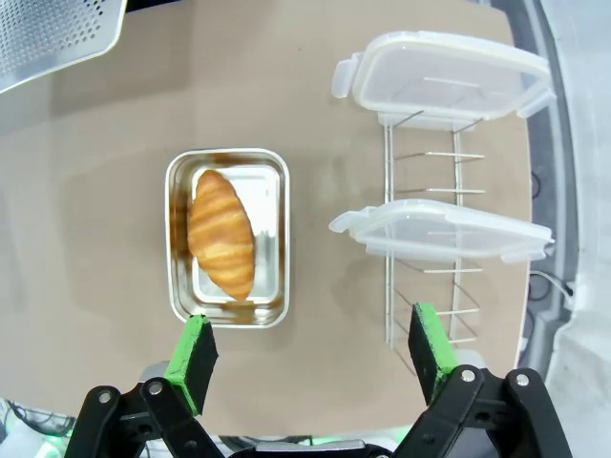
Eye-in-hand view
Input: On the horizontal interval spanning the centers of the lid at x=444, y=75 and the golden croissant, which end, left or right, is the lid at?
Output: right
Input: If the robot grabbed at the view's centre and missed the lid, on which side of the lid did that attempt land, left or right?
Output: left
Input: Reading the picture downward from its upper edge, which comes last, the lid or the golden croissant?
Output: the golden croissant
